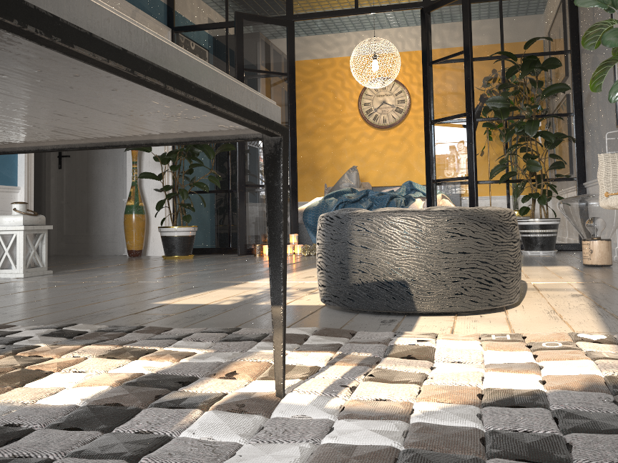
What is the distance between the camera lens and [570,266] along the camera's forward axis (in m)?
3.84

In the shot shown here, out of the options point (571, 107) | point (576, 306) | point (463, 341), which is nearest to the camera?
point (463, 341)

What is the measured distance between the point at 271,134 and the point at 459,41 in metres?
4.92

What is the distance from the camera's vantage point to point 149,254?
6.47 m

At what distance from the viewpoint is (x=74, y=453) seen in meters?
0.83

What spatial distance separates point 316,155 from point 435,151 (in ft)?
10.8

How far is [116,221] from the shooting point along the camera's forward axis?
22.9ft

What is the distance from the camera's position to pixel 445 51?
562cm

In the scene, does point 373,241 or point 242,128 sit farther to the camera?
point 373,241

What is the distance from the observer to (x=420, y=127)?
8517 mm

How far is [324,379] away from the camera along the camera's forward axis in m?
1.16

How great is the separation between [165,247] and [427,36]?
312 centimetres

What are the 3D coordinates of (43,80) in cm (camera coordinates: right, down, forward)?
(-27, -15, 64)

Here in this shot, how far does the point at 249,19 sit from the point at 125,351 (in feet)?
16.5

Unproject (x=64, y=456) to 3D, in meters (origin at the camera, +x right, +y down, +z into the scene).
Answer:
(-0.31, 0.29, 0.84)

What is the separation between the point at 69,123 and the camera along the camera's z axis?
911 millimetres

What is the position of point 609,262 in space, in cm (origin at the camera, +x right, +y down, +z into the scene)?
(178, 18, 374)

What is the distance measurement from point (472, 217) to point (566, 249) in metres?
4.01

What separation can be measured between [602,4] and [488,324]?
148 centimetres

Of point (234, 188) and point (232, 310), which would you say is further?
point (234, 188)

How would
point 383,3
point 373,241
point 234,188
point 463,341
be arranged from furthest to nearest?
point 234,188 > point 383,3 > point 373,241 > point 463,341

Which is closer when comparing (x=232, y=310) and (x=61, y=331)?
(x=61, y=331)

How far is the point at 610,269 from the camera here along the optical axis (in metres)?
3.58
